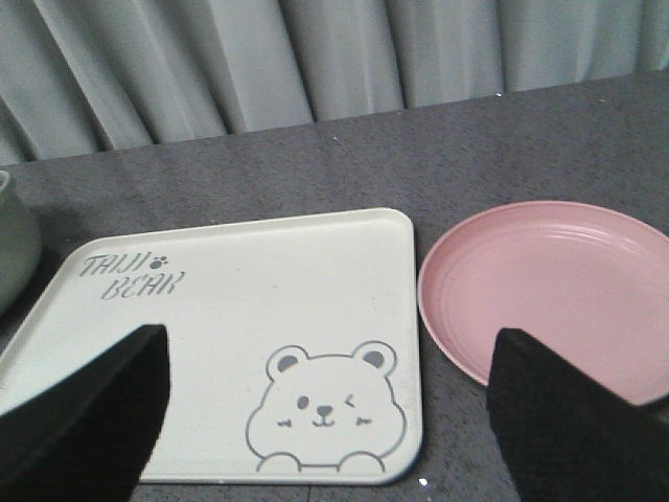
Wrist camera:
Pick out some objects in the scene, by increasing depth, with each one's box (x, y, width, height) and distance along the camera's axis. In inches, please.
- pink plate: [418, 201, 251, 204], 16.2 in
- white rectangular tray: [0, 208, 422, 276], 17.1 in
- gray curtain: [0, 0, 669, 164], 28.4 in

